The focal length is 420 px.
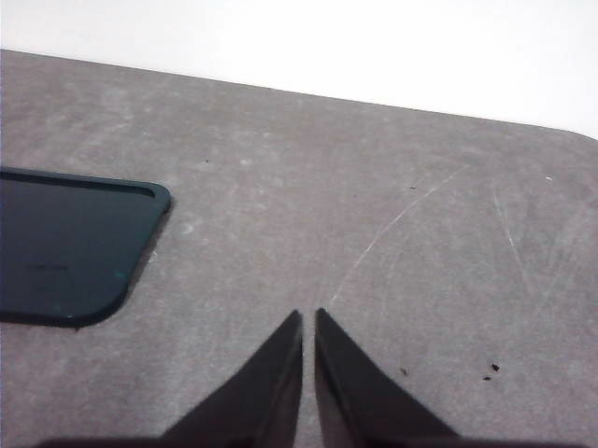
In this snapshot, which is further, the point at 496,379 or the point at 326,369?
the point at 496,379

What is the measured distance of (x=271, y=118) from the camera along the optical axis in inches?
22.90

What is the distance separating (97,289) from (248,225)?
5.12 inches

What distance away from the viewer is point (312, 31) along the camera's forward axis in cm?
63.1

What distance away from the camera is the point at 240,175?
433mm

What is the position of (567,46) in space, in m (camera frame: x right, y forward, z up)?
(0.393, 0.634, 0.266)

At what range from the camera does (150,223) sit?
0.33 m

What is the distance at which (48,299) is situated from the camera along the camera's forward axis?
0.26 metres

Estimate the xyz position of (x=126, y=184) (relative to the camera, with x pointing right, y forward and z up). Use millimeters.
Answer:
(-158, 372, 34)

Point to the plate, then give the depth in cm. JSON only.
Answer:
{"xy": [75, 247], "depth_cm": 30.1}

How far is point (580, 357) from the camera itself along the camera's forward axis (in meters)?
0.29

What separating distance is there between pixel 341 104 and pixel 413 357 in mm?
495

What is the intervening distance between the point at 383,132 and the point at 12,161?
0.44 m

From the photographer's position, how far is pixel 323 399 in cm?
10.5

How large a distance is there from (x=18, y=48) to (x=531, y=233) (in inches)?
30.05

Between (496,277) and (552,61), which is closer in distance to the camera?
(496,277)

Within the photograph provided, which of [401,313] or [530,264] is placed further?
[530,264]

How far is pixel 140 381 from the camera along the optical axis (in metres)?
0.23
